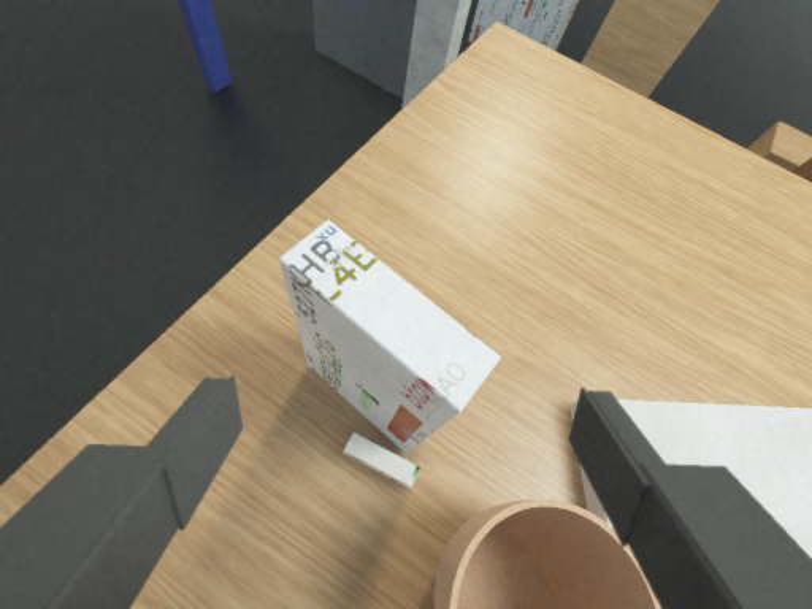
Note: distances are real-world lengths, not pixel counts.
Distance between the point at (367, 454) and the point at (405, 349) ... 140 mm
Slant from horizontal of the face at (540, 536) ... 73 deg
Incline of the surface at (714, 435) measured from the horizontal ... 0 deg
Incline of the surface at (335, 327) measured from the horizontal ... 90 deg
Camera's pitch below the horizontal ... 63 deg
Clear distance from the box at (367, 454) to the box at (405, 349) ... 6 mm
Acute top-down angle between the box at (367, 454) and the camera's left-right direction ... 26 deg
